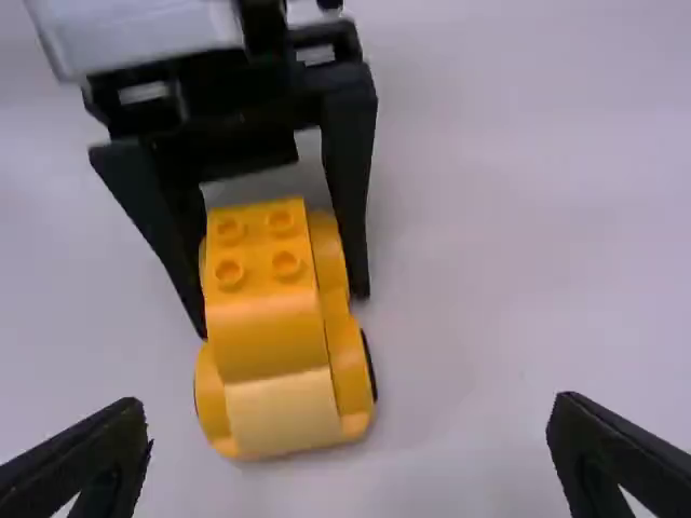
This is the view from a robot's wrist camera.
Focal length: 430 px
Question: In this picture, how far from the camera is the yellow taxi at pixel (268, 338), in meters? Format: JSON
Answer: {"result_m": 0.123}

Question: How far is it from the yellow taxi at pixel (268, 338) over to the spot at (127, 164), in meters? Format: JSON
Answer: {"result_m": 0.079}

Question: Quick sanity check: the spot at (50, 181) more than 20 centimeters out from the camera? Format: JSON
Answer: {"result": true}

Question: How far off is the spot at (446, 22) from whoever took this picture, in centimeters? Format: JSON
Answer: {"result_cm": 31.1}

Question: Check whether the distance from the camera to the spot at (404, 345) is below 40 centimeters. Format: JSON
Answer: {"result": true}

